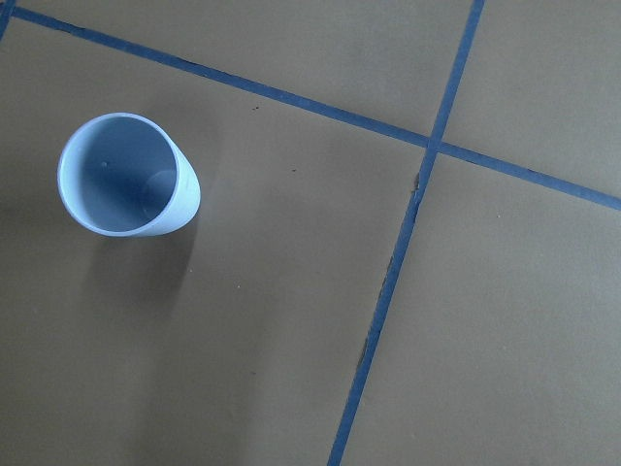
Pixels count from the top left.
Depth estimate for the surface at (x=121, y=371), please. 0.377 meters.
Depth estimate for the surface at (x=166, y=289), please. 0.383 meters.
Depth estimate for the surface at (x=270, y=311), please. 0.382 meters.
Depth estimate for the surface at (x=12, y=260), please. 0.383 meters.
